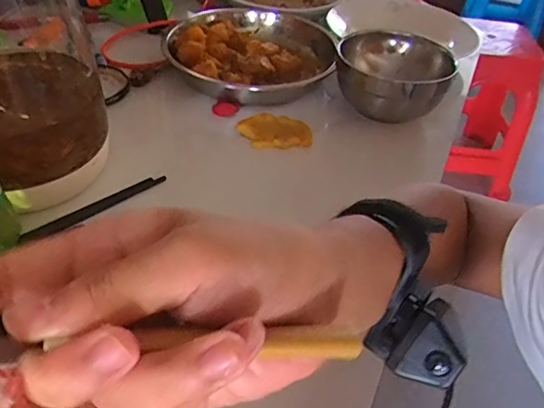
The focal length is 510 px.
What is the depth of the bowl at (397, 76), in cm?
55.7
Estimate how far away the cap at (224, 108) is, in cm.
55.8
